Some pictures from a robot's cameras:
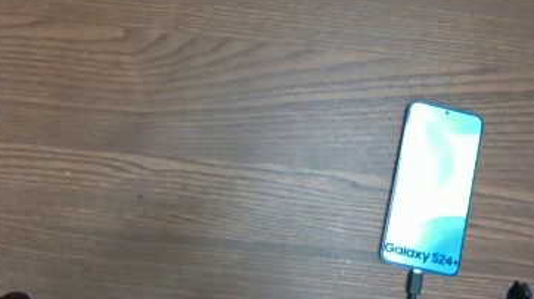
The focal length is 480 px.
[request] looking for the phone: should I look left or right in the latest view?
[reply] right
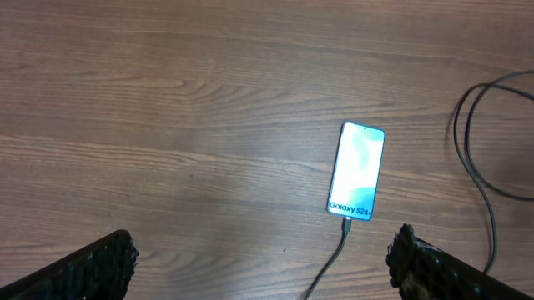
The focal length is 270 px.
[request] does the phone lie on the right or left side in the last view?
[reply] right
